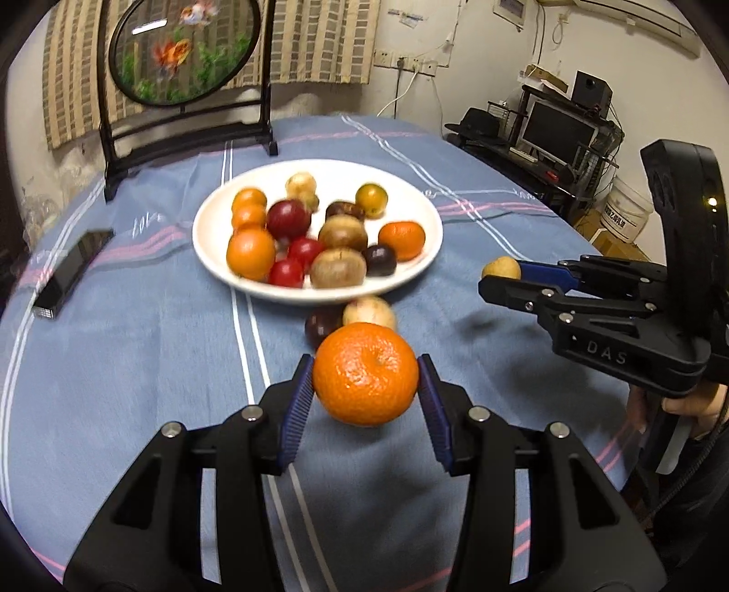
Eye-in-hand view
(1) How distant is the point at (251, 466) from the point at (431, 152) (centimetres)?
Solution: ~59.2 cm
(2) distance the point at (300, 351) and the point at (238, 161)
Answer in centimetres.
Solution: ~41.5 cm
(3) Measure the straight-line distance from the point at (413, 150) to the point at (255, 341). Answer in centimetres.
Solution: ~48.6 cm
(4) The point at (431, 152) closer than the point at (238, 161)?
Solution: no
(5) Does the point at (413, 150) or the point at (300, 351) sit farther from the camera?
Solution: the point at (413, 150)
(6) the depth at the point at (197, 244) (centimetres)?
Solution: ~21.2 cm
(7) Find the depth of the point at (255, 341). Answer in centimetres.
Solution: ~19.1 cm
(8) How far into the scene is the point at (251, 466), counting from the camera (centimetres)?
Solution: ~5.4 cm
